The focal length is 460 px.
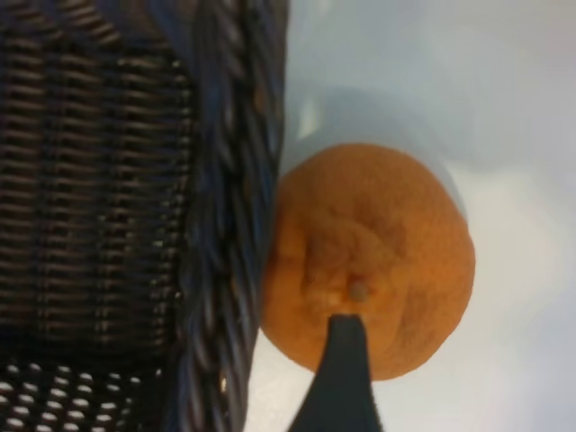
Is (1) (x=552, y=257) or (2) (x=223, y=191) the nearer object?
(2) (x=223, y=191)

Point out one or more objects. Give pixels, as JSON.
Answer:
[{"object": "fruit", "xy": [378, 253]}]

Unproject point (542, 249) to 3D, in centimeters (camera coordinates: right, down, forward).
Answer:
(10.3, 1.8, 19.2)

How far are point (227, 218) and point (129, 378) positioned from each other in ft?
0.42

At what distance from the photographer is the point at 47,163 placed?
20.0 centimetres

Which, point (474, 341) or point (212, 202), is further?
point (474, 341)

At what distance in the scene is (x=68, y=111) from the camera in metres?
0.20

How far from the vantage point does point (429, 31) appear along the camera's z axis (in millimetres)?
190

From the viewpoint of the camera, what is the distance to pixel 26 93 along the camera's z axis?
198 mm

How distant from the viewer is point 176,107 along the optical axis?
198mm

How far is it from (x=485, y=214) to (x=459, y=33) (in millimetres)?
75

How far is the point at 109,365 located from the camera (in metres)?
0.20

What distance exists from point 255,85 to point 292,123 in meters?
0.08

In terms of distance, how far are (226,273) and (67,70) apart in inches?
5.27

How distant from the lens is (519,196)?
191 millimetres

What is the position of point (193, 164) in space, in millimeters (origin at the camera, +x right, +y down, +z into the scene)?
(-42, -18, 200)

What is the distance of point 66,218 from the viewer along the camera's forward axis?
7.91 inches
